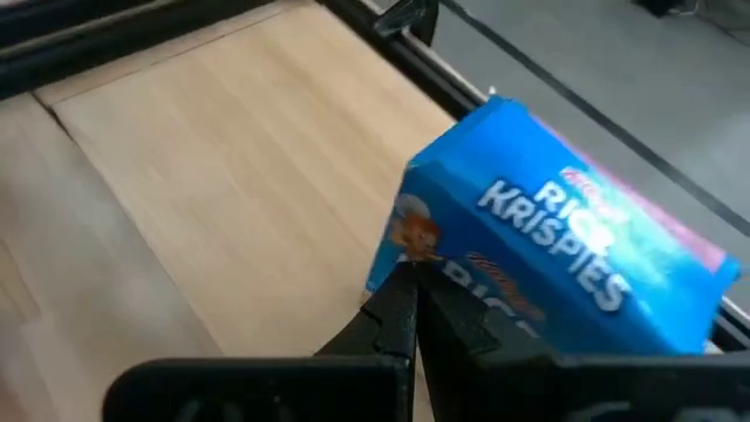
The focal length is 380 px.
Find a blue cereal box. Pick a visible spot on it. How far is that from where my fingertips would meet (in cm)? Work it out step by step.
Where the fingertips would meet: at (418, 276), depth: about 10.9 cm
Blue cereal box: at (532, 227), depth: about 8.1 cm
Forward = object depth - fingertip depth = 8.1 - 10.9 = -2.8 cm
Right of the fingertips: about 2.2 cm
Down from the fingertips: about -1.5 cm
Straight-line distance = sqrt(forward^2 + right^2 + down^2) = sqrt((-2.8)^2 + 2.2^2 + (-1.5)^2) = 3.9 cm
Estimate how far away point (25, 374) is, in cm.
19.3
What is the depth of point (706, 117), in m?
1.71
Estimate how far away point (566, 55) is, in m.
1.80
